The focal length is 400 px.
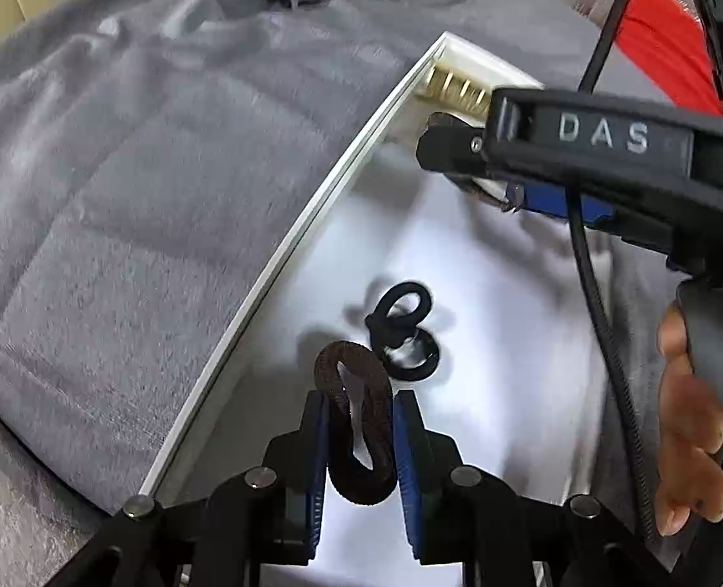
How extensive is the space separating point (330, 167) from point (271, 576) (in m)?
0.196

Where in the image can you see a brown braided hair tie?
[349, 368]

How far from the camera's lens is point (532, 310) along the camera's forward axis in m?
0.189

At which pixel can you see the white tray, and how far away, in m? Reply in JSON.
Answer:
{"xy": [291, 238], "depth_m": 0.127}

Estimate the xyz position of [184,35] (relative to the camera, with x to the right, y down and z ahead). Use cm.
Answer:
(-14.8, -21.9, 25.9)

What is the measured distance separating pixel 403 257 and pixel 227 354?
99mm

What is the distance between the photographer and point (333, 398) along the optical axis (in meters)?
0.122

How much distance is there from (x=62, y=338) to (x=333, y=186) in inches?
5.49

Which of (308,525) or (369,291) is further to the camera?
(369,291)

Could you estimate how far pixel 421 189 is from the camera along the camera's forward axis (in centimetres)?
20.5

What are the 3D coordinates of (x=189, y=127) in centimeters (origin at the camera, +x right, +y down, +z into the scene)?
(-9.9, -9.7, 20.0)

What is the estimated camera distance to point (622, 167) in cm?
7.0

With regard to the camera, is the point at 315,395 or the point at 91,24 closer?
the point at 315,395

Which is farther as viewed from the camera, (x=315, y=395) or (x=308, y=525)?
(x=315, y=395)

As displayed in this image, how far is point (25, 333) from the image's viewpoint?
5.44 inches

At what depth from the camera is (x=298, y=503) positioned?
0.072 m

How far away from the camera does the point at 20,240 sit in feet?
0.490

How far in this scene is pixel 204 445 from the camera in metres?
0.122

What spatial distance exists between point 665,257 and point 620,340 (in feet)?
0.541
